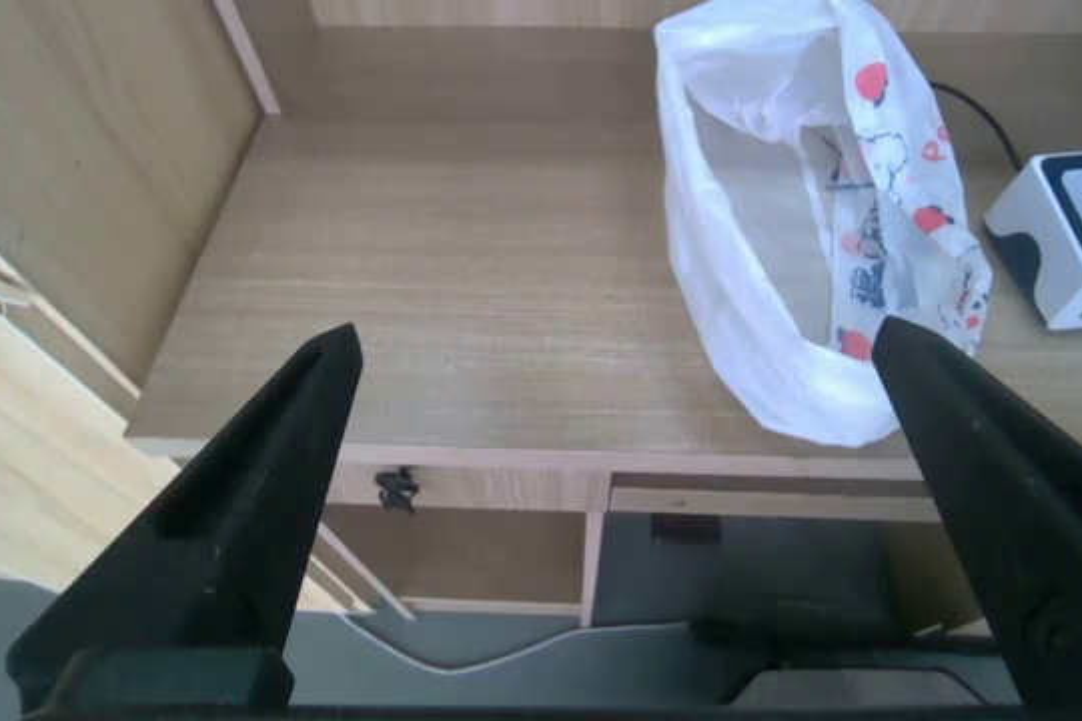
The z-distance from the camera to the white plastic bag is 20.2in.
